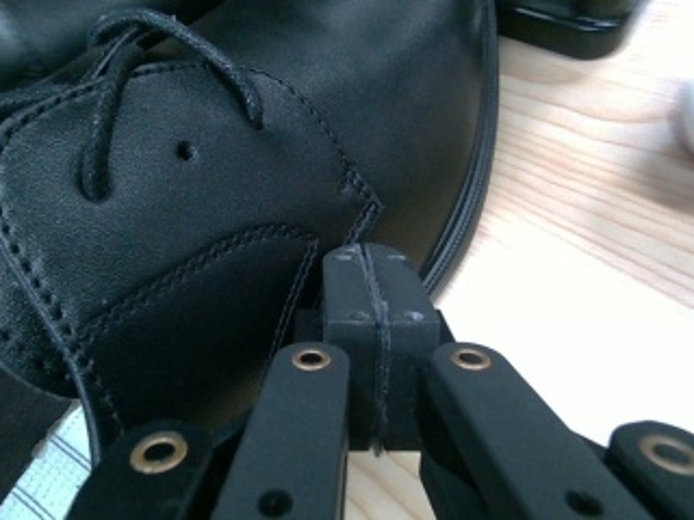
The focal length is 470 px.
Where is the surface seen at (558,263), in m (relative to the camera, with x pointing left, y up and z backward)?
(-0.065, -0.001, -0.148)

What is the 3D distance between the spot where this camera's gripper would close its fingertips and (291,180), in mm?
34

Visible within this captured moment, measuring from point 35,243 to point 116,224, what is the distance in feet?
0.037

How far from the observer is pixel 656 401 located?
0.423 feet

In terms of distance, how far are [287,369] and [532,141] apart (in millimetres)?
133

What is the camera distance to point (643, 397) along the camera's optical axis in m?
0.130

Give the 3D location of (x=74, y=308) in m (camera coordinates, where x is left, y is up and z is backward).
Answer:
(0.040, -0.007, -0.067)

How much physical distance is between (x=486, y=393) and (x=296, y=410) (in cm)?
2.6

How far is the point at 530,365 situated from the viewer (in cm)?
13.8

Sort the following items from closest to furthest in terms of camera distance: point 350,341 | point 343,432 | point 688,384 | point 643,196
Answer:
point 343,432
point 350,341
point 688,384
point 643,196

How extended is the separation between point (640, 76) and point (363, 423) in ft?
0.516

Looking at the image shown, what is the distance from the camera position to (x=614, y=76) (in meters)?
0.168

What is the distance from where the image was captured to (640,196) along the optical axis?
0.493 feet

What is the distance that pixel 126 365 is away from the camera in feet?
0.236

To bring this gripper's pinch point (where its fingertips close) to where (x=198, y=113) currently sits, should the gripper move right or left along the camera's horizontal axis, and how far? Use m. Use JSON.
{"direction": "left", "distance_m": 0.030}

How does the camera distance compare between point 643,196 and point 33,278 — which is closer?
point 33,278

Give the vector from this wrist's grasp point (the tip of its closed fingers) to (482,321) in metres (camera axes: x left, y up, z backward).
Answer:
(-0.038, -0.012, -0.033)

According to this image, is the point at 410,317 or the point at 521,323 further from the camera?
the point at 521,323

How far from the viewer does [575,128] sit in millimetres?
163

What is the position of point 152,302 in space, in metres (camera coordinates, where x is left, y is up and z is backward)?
(0.031, -0.007, -0.074)

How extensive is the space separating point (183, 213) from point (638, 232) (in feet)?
0.441

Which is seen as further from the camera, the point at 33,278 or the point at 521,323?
the point at 521,323

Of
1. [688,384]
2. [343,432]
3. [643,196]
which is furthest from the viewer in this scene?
[643,196]

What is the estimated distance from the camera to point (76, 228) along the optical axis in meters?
0.069

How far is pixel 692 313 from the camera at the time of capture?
0.135 meters

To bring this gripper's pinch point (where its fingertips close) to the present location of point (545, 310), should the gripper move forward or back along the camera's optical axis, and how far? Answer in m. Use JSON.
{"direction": "forward", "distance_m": 0.031}

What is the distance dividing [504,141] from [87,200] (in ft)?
0.456
